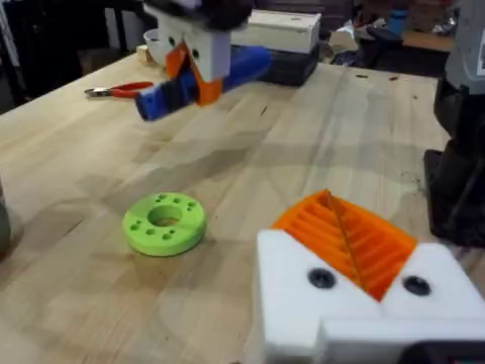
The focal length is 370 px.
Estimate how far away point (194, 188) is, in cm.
48.0
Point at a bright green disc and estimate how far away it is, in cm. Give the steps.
Pixel: (165, 220)
Opposite edges: (122, 224), (205, 224)
Size in pixels = 205 − 122 = 83 px
Physical size ≈ 8.7 cm
Distance = focal length × physical size ÷ size in pixels = 370 × 8.7 ÷ 83 = 38.8 cm
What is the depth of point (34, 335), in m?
0.31
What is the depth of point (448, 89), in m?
0.40
